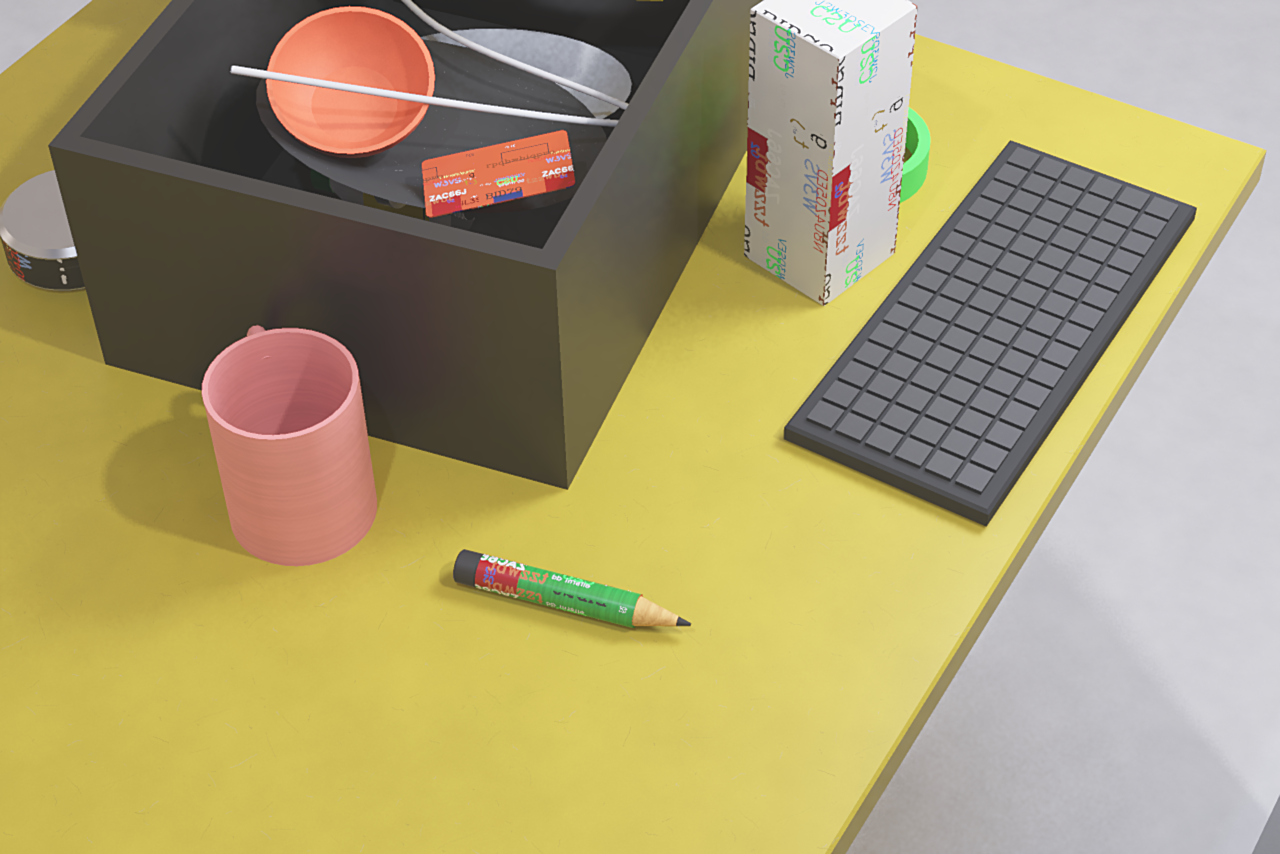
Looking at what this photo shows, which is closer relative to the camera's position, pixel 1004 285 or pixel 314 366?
pixel 314 366

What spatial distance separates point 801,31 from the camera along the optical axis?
127.5cm

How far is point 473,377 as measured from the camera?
4.121ft

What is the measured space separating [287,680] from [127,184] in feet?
0.94

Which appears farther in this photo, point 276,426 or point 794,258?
point 794,258

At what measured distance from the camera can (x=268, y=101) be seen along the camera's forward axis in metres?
1.36

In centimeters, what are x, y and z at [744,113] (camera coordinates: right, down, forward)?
(6.7, -20.2, 146.9)

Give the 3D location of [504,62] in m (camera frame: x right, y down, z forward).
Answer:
(-0.084, -0.227, 1.418)

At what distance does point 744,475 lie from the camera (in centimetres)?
130.2

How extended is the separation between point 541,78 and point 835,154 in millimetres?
236

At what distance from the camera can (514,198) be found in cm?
128.2

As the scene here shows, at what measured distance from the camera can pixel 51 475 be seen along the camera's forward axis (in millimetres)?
1309

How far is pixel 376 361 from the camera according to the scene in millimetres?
1277

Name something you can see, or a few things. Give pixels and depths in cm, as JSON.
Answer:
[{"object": "card", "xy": [497, 173], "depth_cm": 130.1}]

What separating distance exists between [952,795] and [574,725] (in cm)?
95.8

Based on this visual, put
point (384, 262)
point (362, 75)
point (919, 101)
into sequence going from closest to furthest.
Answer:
point (384, 262) → point (362, 75) → point (919, 101)

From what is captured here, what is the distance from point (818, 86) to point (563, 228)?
0.621 feet

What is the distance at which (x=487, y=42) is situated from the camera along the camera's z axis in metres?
1.56
